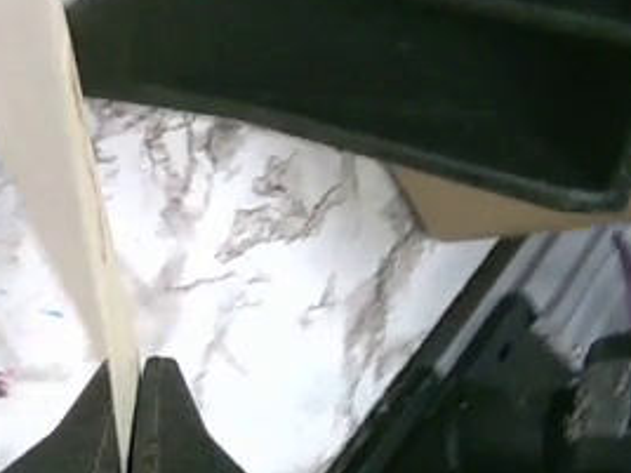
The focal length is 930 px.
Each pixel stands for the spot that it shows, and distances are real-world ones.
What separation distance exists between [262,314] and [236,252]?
0.103 ft

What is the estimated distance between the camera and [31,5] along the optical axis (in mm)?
129

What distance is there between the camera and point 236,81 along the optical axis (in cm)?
12.8

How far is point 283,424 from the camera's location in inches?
16.94

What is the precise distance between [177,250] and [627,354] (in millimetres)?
206

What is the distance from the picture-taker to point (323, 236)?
46.7 centimetres

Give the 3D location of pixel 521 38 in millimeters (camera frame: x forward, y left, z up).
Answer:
(120, -25, 25)

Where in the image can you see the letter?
(5,38)

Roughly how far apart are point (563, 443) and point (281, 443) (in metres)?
0.129

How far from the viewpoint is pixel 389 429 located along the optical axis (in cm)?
47.4

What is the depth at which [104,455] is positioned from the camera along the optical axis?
98 mm

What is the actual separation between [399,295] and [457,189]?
2.59 inches

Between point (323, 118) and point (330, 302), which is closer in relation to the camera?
point (323, 118)

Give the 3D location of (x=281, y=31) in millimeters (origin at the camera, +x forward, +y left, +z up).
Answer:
(123, 5, 27)

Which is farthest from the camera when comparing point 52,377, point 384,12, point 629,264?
point 629,264

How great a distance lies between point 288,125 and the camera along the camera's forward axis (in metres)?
0.132

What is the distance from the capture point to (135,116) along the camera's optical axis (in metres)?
0.397
